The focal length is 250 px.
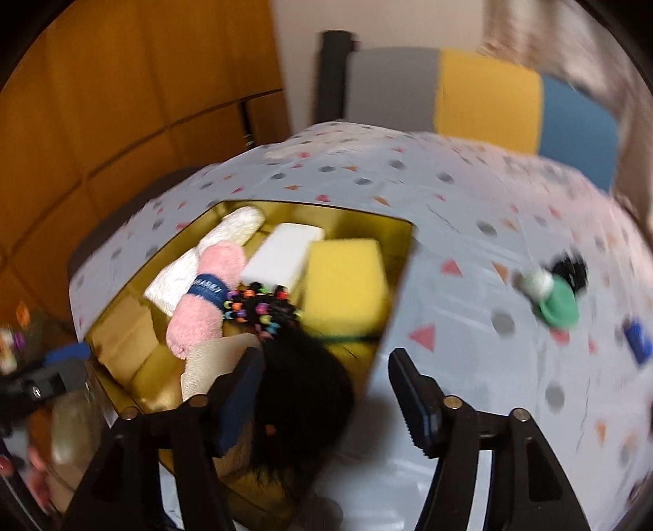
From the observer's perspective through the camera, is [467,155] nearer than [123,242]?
No

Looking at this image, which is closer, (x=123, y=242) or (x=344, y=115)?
(x=123, y=242)

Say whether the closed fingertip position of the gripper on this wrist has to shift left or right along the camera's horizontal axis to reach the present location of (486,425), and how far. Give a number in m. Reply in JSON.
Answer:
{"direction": "right", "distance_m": 0.056}

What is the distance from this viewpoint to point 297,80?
3.487 feet

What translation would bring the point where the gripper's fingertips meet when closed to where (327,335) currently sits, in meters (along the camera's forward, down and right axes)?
(0.073, 0.005, 0.001)

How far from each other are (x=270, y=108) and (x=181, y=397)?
1405 millimetres

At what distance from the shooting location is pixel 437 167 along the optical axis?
45.9 centimetres

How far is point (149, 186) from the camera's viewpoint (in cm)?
65.9

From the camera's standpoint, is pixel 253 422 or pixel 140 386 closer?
pixel 253 422

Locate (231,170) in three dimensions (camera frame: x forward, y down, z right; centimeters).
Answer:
(56.8, -29.4, -24.1)

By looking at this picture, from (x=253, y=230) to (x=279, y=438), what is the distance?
0.25 metres

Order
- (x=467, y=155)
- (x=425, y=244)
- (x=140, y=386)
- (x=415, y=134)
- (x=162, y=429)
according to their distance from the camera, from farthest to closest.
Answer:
1. (x=415, y=134)
2. (x=467, y=155)
3. (x=425, y=244)
4. (x=140, y=386)
5. (x=162, y=429)

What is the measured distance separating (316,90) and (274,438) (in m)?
1.27

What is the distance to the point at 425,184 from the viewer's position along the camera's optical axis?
1.341ft

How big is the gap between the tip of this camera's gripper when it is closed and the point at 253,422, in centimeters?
7.8

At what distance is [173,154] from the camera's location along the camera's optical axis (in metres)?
0.77

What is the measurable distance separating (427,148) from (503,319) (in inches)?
18.28

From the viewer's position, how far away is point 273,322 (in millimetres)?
189

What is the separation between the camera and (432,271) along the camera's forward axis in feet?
0.84

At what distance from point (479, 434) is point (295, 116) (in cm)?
162.0

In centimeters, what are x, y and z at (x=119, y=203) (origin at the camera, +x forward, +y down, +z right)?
(63.5, -29.1, -73.1)

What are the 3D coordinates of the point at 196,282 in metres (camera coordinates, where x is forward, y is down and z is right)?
(0.225, -0.002, -0.126)

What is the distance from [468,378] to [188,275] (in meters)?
0.29

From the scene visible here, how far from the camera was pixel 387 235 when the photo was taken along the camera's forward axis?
25.8 cm

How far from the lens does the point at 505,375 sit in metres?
0.17

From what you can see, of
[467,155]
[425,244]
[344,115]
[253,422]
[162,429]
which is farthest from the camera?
[344,115]

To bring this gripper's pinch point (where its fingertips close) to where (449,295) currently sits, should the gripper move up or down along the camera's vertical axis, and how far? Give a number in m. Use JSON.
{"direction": "up", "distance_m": 0.025}
